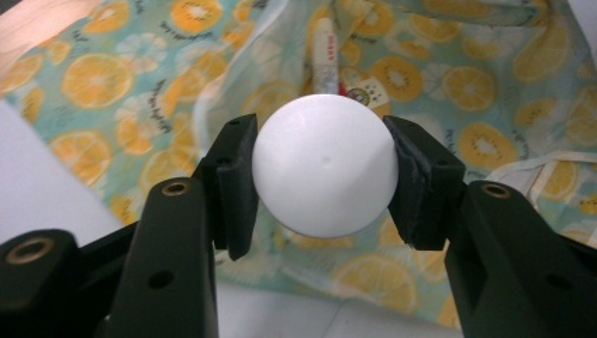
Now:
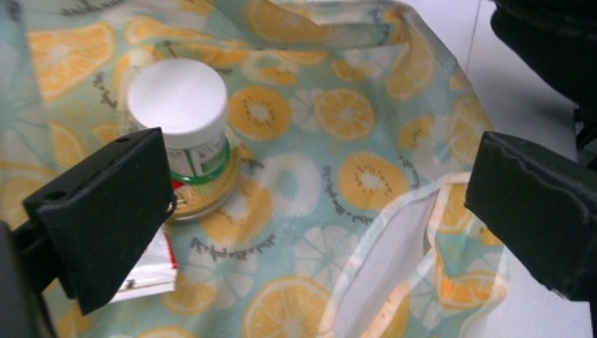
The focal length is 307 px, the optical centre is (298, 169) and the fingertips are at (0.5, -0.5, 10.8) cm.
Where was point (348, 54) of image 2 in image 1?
[479, 32]
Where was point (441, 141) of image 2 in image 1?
[558, 122]
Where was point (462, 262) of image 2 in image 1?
[559, 224]
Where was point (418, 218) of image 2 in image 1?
[523, 183]
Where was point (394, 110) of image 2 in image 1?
[517, 90]
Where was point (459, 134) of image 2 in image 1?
[577, 117]
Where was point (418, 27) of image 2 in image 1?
[564, 16]
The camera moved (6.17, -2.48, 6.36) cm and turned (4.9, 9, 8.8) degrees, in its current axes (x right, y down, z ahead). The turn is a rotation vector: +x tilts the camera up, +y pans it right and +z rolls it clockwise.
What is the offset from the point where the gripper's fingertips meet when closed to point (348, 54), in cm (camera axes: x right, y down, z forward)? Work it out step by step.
Match in image 1: (479, 32)
Lens distortion: small
Corrected for the turn = (479, 32) rotated by (-4.9, -9, -8.8) degrees = (396, 51)
Shift in x = 396 − 348 = 48 px
Pixels from centre = 396 − 298 = 98 px
Depth = (focal length × move right − pixels from centre × move ahead) ÷ shift = (307 × 6.17 − 98 × 6.36) ÷ 48 = (1894.19 − 623.28) ÷ 48 = 1270.91 ÷ 48 = 26.5 cm
Right of the camera = (x − centre x) × depth ÷ focal length = (348 − 298) × 26.5 ÷ 307 = 4.3 cm
Down from the camera = (y − centre y) × depth ÷ focal length = (54 − 169) × 26.5 ÷ 307 = -9.9 cm
Offset = (right, down, depth) − fingertips = (4.3, -9.9, 26.5) − (0.5, -0.5, 10.8) = (3.8, -9.4, 15.7) cm
Would the fingertips close on that exact spot? no
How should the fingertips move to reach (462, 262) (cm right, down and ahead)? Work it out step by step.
Match in image 1: (559, 224)
Lens distortion: small
Corrected for the turn = (559, 224) rotated by (-4.9, -9, -8.8) degrees = (494, 210)
Shift in y = 210 − 262 = -52 px
Pixels from centre = 210 − 169 = 41 px
Depth = (focal length × move down − pixels from centre × move ahead) ÷ shift = (307 × (-2.48) − 41 × 6.36) ÷ (-52) = (-761.36 − 260.76) ÷ (-52) = -1022.12 ÷ (-52) = 19.7 cm
Right of the camera = (x − centre x) × depth ÷ focal length = (462 − 298) × 19.7 ÷ 307 = 10.5 cm
Down from the camera = (y − centre y) × depth ÷ focal length = (262 − 169) × 19.7 ÷ 307 = 6.0 cm
Offset = (right, down, depth) − fingertips = (10.5, 6.0, 19.7) − (0.5, -0.5, 10.8) = (10.0, 6.5, 8.9) cm
Would the fingertips close on that exact spot? no
